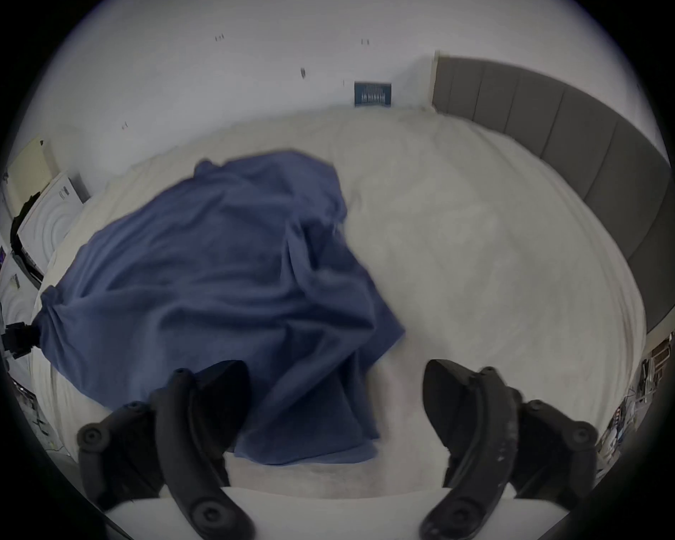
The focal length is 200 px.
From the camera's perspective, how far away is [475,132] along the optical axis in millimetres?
390

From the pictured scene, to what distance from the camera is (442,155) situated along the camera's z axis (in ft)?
0.951

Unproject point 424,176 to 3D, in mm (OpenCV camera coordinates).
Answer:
(120, -129, 245)

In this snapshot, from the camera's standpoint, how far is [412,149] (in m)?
0.301

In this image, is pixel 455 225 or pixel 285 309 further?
pixel 455 225

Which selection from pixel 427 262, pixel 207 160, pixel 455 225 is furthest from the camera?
pixel 207 160

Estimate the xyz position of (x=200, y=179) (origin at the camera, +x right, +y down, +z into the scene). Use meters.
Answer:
(-0.210, -0.138, 0.243)

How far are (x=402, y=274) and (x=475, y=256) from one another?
0.276 feet

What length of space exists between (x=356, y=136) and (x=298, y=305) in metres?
0.369

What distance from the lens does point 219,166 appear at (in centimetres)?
25.3

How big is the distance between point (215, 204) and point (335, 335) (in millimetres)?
176

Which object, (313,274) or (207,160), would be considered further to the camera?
(207,160)

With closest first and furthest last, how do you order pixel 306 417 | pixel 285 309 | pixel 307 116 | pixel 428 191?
pixel 306 417, pixel 285 309, pixel 428 191, pixel 307 116

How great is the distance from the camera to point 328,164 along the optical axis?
25.1cm

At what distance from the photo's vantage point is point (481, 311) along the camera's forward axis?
13.7 cm

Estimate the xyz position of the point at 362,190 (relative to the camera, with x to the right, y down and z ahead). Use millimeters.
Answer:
(30, -94, 227)

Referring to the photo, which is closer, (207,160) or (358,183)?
(358,183)

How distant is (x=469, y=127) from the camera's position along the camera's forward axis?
16.63 inches

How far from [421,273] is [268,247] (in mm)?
126

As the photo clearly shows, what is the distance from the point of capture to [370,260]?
169 mm

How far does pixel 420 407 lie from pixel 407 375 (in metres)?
0.024

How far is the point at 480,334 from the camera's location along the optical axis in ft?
0.415

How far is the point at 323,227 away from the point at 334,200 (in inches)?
1.64
